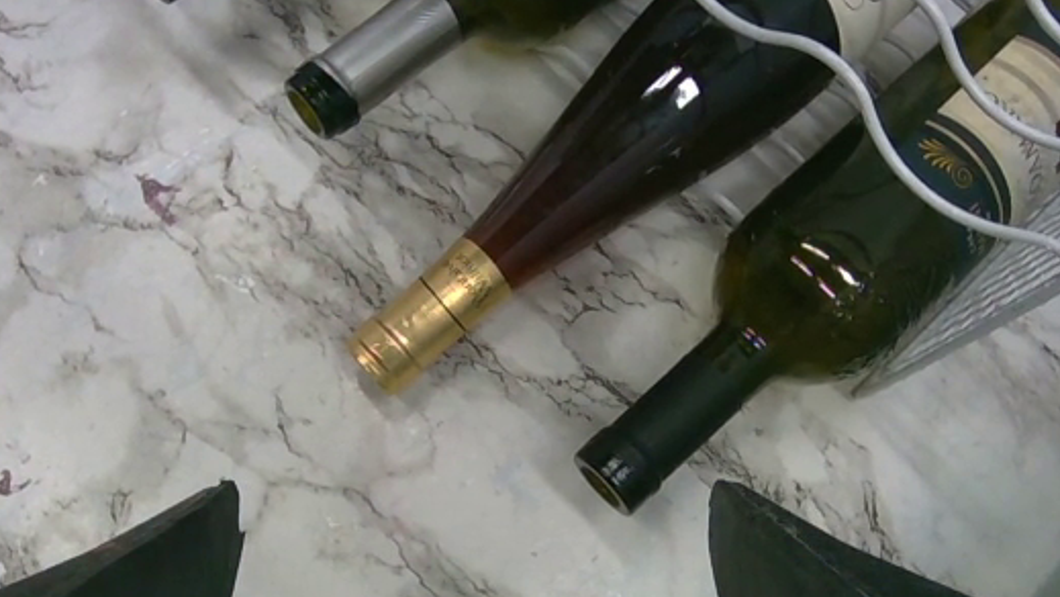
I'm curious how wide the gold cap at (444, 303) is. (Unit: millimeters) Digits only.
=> 26
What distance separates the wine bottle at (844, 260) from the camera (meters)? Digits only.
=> 0.279
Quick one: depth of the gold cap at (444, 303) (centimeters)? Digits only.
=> 29.9
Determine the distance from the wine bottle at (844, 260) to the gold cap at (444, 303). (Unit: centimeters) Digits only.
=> 14.4
